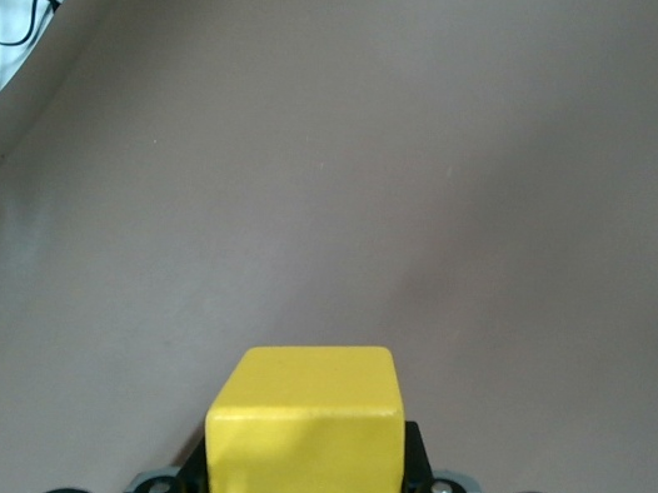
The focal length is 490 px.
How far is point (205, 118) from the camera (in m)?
0.545
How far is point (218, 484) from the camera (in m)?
0.131
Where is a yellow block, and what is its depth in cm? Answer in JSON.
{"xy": [305, 421], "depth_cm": 13.0}
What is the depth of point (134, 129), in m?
0.543
